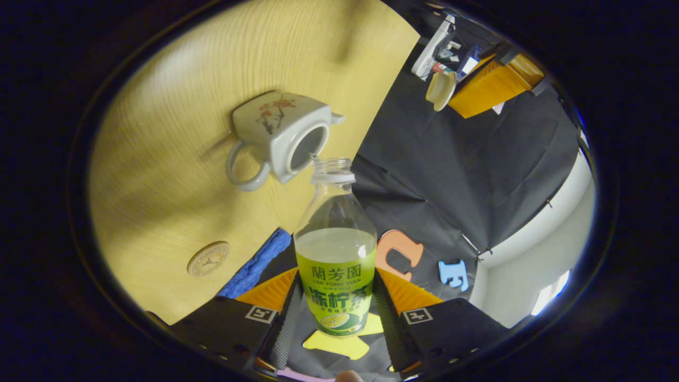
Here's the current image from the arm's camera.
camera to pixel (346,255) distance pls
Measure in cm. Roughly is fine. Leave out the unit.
10

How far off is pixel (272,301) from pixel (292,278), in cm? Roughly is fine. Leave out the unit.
3

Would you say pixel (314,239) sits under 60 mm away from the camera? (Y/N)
N.

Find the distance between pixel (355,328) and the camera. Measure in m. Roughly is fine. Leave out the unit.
0.12

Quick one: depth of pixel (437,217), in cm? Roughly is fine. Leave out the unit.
82

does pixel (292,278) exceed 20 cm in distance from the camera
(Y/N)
N.

